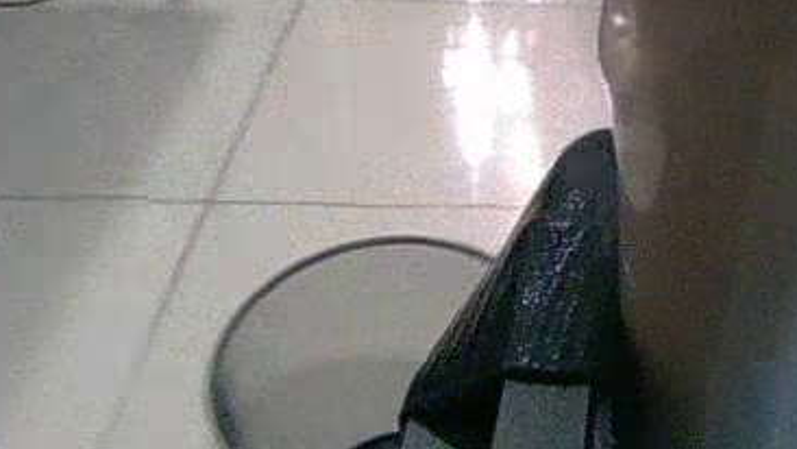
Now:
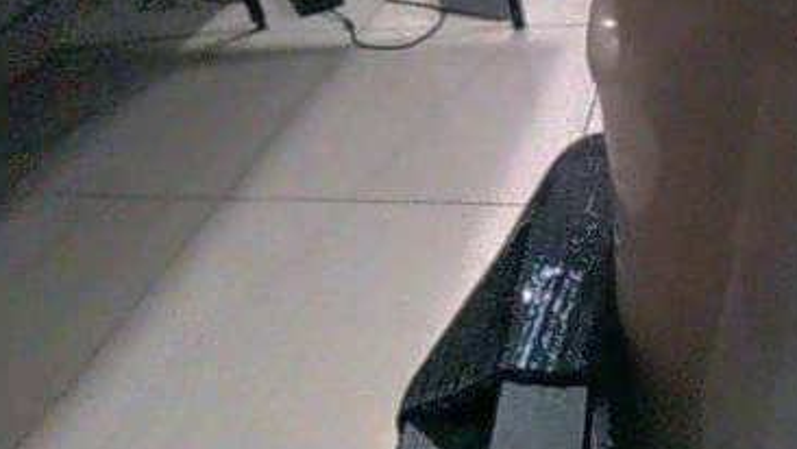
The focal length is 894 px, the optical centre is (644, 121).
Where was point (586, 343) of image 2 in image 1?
on the gripper
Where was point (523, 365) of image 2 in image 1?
on the gripper
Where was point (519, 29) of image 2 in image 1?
out of view
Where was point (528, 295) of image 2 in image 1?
on the gripper
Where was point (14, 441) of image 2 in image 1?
out of view
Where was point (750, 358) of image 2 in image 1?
on the gripper
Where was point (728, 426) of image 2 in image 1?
on the gripper
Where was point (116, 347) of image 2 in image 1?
out of view
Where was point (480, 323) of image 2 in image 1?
on the gripper
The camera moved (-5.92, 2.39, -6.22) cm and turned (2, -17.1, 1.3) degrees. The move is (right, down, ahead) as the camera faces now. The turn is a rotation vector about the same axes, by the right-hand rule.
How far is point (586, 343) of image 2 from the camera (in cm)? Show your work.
In image 1: it moves with the camera, so can't triangulate
Estimated depth ≈ 6.5 cm
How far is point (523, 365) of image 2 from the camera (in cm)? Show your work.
In image 1: it moves with the camera, so can't triangulate
Estimated depth ≈ 6.1 cm
